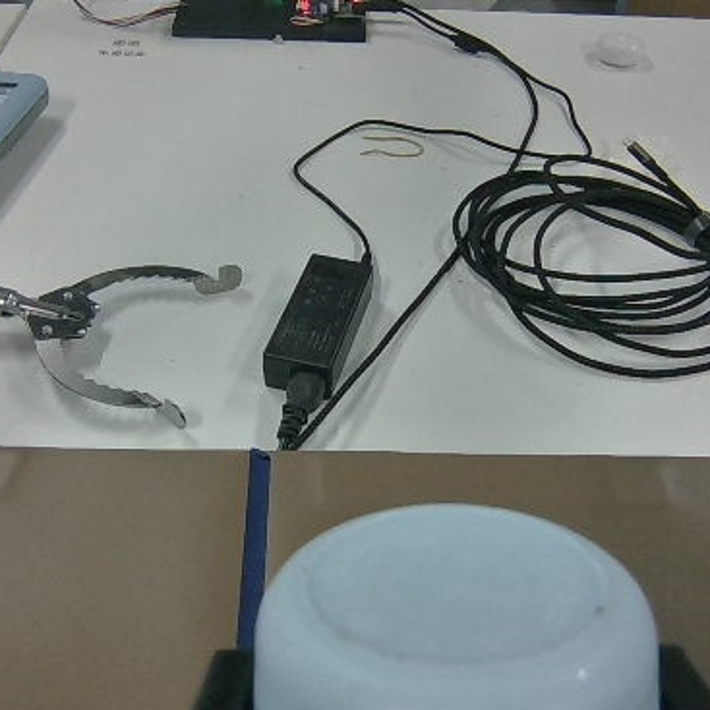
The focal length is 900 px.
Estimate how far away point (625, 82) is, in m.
0.877
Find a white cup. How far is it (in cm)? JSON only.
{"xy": [459, 656], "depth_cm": 11.4}
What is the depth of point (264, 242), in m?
0.676
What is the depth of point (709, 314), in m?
0.628
